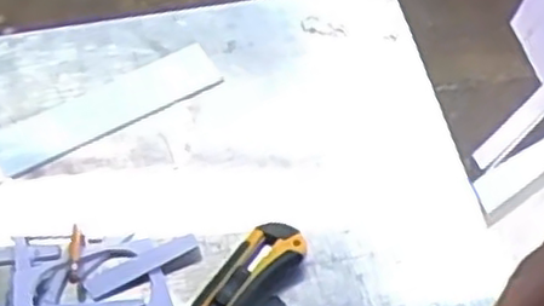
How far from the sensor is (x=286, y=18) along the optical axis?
0.790 m

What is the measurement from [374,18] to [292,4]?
78mm

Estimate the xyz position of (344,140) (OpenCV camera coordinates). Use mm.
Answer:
(63, -11, 733)

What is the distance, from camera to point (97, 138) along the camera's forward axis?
0.705 m

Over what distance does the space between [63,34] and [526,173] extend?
3.443 ft

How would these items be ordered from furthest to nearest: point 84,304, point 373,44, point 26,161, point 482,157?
point 482,157
point 373,44
point 26,161
point 84,304

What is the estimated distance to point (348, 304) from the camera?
23.61 inches

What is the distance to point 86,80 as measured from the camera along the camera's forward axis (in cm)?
75.0

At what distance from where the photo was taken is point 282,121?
72.2 centimetres

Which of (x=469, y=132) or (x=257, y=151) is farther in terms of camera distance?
(x=469, y=132)

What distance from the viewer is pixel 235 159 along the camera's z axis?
0.695 metres

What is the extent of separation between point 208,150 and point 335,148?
0.112 metres

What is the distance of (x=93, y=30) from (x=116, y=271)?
0.270m

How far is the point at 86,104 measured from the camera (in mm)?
734

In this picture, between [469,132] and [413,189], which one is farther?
[469,132]

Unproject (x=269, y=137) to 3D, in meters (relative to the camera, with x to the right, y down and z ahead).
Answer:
(-0.002, -0.013, 0.711)

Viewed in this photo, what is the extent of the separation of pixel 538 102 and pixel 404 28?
85.6cm

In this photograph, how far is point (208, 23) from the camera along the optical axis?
2.581ft

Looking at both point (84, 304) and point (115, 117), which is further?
point (115, 117)

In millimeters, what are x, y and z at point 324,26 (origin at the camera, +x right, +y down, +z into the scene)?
(48, -119, 785)

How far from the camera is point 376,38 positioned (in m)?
0.773

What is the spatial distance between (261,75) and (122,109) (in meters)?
0.126

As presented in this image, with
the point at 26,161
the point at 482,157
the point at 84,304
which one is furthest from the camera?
the point at 482,157
